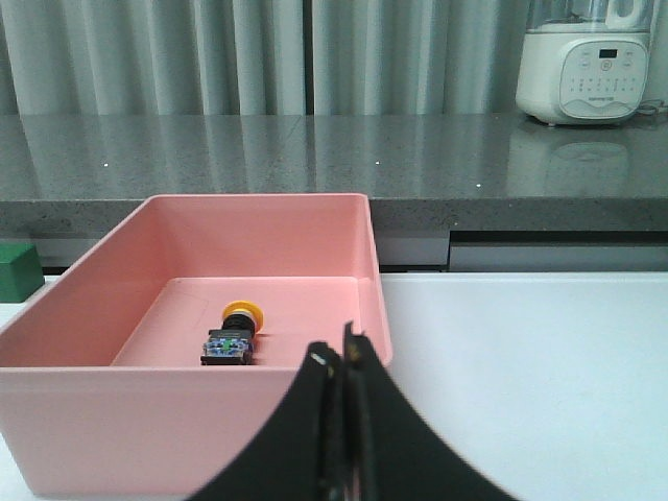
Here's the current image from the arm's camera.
**In the wrist-mounted camera's picture, how far above or below the tool's aim does the pink bin located at x=188, y=433 appear, in centimeters?**
down: 14.1

**Give the horizontal offset in the image from the fingertips to the pink bin located at x=188, y=433. Use centimeters.**
left: 8.7

**With respect to the gripper, is the button located at x=234, y=332 located on the left or on the right?**
left

**Quick check: fingertips to the button located at x=234, y=332, along the approach axis, how far, in centimeters? Number only.**
28.1

